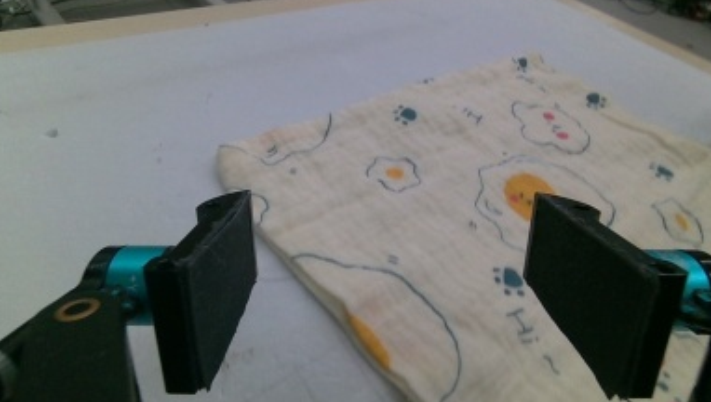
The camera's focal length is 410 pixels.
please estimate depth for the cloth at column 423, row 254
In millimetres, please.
Approximately 189 millimetres
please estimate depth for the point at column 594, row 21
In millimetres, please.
Approximately 442 millimetres
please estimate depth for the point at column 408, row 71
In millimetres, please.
Approximately 302 millimetres
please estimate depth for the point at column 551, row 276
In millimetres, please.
Approximately 93 millimetres
